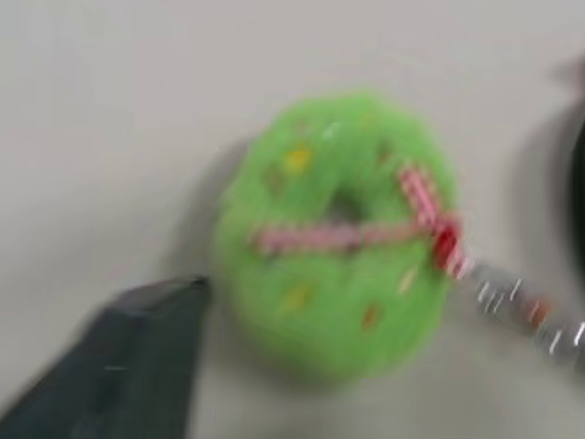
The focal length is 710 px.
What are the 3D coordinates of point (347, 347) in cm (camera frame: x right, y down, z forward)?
(1.1, 2.5, 13.7)

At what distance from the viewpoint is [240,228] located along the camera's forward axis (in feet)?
0.504

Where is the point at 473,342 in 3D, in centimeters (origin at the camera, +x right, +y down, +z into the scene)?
(4.3, 2.9, 16.0)

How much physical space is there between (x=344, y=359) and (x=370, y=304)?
0.041 ft

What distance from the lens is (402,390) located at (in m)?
0.150

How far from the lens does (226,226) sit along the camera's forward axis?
15.7 cm

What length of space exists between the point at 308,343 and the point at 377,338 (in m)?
0.014

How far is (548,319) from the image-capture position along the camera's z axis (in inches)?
6.52

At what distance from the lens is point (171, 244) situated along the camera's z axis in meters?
0.173

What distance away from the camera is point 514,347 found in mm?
160

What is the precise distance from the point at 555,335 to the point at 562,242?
0.035 meters

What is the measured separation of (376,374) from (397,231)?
0.104 feet

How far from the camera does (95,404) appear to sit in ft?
0.221

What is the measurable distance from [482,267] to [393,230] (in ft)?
0.109

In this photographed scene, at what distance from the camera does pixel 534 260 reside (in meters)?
0.180

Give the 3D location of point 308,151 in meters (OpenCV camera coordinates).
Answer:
(0.004, -0.016, 0.165)

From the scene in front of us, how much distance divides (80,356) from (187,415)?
2.2 centimetres

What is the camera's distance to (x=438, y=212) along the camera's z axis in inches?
6.21
